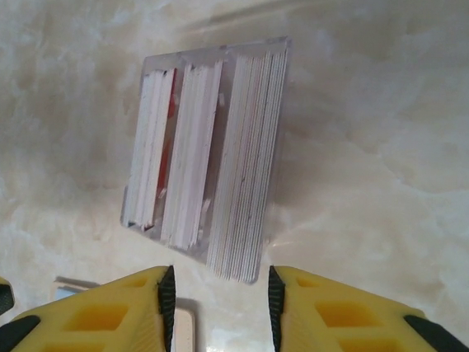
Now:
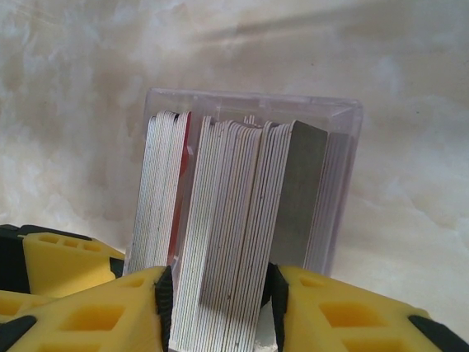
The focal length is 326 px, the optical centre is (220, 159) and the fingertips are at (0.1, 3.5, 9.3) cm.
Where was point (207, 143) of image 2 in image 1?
[189, 80]
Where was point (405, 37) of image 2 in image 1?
[334, 14]
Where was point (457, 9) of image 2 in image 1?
out of view
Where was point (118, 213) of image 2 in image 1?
[115, 181]
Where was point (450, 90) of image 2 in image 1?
[368, 48]
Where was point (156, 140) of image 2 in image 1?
[149, 90]
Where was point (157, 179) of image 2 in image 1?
[150, 120]
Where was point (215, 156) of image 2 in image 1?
[195, 89]
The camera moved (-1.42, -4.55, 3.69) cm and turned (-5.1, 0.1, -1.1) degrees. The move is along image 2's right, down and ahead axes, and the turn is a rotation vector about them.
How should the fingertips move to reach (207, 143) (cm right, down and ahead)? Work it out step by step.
Same point in image 1: (189, 80)
Lens distortion: small
Corrected for the turn = (189, 80) rotated by (5.1, -0.1, 1.1) degrees = (189, 48)
Shift in y = 48 - 143 = -95 px
Pixels from centre = 48 - 159 = -111 px
Depth = (focal length * move down - pixels from centre * move ahead) / shift = (326 * (-4.55) - (-111) * 3.69) / (-95) = (-1483.3 - (-409.59)) / (-95) = -1073.71 / (-95) = 11.3 cm
Right of the camera = (x - centre x) * depth / focal length = (207 - 220) * 11.3 / 326 = -0.5 cm
Down from the camera = (y - centre y) * depth / focal length = (143 - 159) * 11.3 / 326 = -0.6 cm
Offset = (right, down, depth) - fingertips = (-0.5, -0.6, 11.3) - (0.1, 3.5, 9.3) = (-0.6, -4.1, 2.0) cm
Between the fingers? no
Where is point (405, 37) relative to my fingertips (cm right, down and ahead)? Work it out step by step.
Same point in image 1: (334, 14)
Lens distortion: small
Corrected for the turn = (334, 14) rotated by (5.1, -0.1, 1.1) degrees = (342, -20)
Shift in x = 342 - 405 = -63 px
Pixels from centre = 342 - 220 = 122 px
Depth = (focal length * move right - pixels from centre * move ahead) / shift = (326 * (-1.42) - 122 * 3.69) / (-63) = (-462.92 - 450.18) / (-63) = -913.1 / (-63) = 14.5 cm
Right of the camera ~ 8.4 cm
Down from the camera ~ -5.5 cm
Offset = (right, down, depth) - fingertips = (8.4, -5.5, 14.5) - (0.1, 3.5, 9.3) = (8.3, -9.0, 5.2) cm
Between the fingers? no
